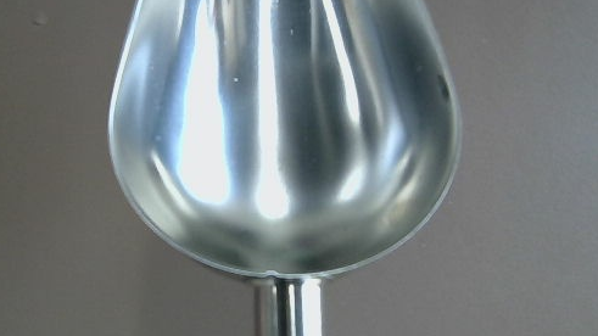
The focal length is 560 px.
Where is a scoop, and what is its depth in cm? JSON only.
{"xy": [285, 118], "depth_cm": 15.4}
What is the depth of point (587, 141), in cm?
29.8
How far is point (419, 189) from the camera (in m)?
0.15
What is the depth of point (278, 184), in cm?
14.9
